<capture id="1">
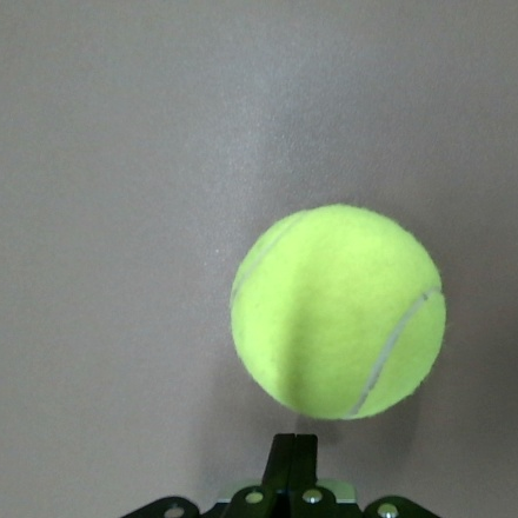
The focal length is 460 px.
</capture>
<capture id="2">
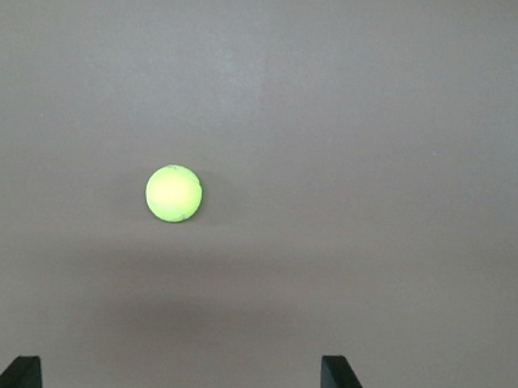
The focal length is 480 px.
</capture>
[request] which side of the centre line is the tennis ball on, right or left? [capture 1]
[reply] right
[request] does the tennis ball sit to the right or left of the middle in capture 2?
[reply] left
